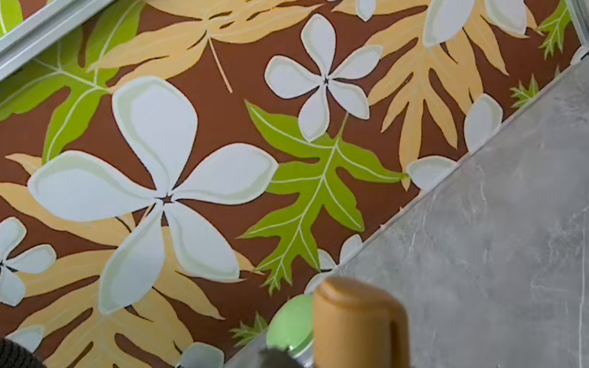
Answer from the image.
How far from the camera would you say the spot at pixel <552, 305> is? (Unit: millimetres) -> 443 mm or so.
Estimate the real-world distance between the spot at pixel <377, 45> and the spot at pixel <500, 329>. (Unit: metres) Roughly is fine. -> They're about 0.35 m apart.
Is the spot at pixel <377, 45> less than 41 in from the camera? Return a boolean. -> True
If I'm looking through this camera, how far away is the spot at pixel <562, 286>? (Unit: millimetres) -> It's 448 mm away.
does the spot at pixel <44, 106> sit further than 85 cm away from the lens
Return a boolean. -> False
